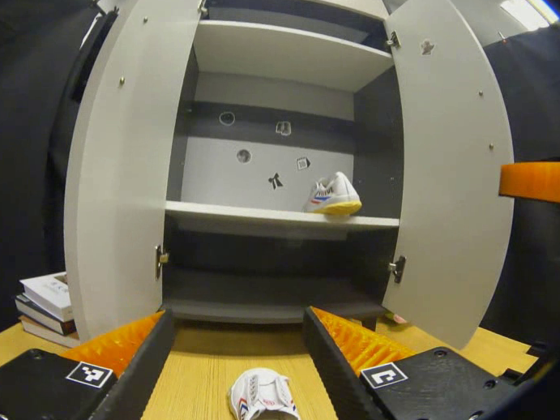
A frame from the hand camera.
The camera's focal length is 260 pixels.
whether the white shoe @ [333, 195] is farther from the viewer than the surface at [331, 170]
no

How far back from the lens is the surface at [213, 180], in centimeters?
67.3 centimeters from the camera.

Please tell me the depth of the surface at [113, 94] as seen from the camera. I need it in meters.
Somewhere near 0.170 meters.

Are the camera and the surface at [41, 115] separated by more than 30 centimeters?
yes

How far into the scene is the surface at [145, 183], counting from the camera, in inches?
The camera is 11.8 inches from the surface at [145, 183].

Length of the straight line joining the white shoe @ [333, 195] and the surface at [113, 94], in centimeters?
Estimated: 36.3 centimeters.

